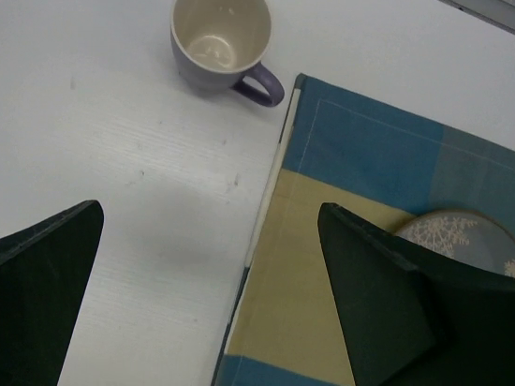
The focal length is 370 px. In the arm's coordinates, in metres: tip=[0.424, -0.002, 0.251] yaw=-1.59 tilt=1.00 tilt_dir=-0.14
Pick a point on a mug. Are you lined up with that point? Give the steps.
Mug: pixel (220, 13)
Going straight down, the gripper lands at: (177, 206)
Offset right in the image ≈ 0.030 m
Offset up in the image ≈ 0.171 m
Image right, in the arm's axes = (cos(yaw), sin(yaw)) = (cos(-1.59), sin(-1.59)) = (-0.019, -1.000)
Image up, in the arm's axes = (-sin(yaw), cos(yaw)) = (1.000, -0.019)
Move = offset right × image right + offset up × image up = 0.030 × (-0.019, -1.000) + 0.171 × (1.000, -0.019) = (0.170, -0.033) m
Target = tip + move = (0.424, -0.002) + (0.170, -0.033) = (0.594, -0.035) m
Length of the move = √(0.170² + (-0.033)²) = 0.173 m
Lined up (within 0.02 m)? 0.173 ≥ 0.02, so no
